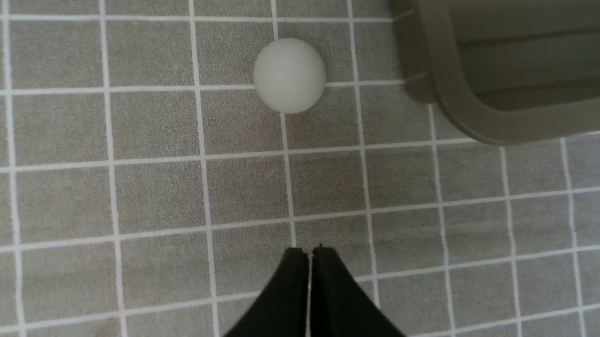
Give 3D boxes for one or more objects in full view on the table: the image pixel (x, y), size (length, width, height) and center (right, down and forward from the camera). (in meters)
1. white ball: [289, 74], [0.037, 0.035, 0.034], [-0.007, -0.049, 0.235] m

